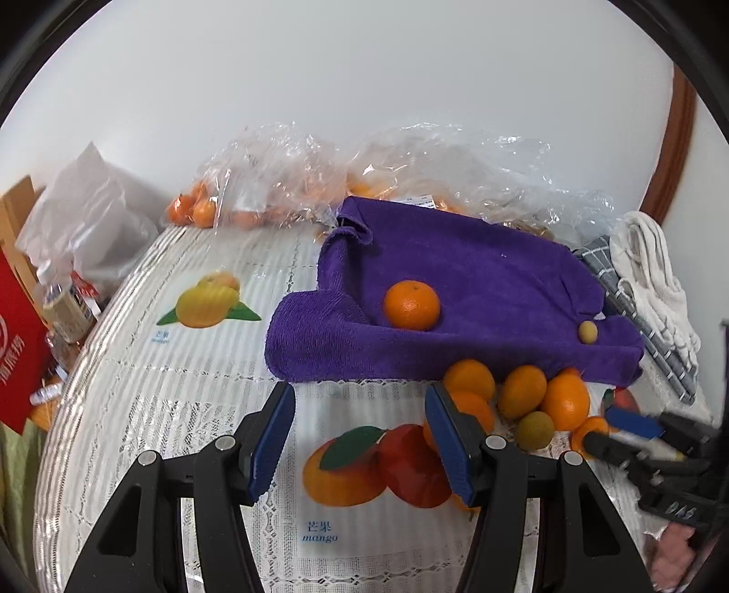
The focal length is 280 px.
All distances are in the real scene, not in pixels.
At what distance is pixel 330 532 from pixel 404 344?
112mm

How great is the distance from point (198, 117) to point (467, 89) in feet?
1.306

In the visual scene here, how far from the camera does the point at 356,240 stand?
0.237 metres

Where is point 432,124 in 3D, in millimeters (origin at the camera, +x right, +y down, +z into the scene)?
(100, -270, 321)

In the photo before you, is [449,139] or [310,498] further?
[449,139]

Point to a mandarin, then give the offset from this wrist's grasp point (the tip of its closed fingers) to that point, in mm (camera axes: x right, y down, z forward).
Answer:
[412, 304], offset (35, -42, 59)

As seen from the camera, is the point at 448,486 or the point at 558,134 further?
the point at 558,134

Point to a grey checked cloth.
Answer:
(651, 340)

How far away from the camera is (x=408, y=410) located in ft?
0.541

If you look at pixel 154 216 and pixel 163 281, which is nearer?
pixel 163 281

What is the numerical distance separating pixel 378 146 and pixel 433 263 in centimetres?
19.2

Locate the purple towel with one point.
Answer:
[478,282]

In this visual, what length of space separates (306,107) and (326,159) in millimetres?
111

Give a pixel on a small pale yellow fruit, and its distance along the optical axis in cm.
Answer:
(588, 332), 21.7 cm

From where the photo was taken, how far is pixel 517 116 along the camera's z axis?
30.6 cm

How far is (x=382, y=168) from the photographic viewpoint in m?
0.319

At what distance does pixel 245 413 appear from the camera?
14.6 cm

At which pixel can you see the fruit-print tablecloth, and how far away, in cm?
[191, 392], 14.7 cm

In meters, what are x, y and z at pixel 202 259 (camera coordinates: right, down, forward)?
(-0.158, -0.056, 0.241)

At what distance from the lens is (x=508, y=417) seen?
15.7cm

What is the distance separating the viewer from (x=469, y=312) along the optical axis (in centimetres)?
23.2

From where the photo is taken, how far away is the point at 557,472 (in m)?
0.053

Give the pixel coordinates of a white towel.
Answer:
(651, 269)
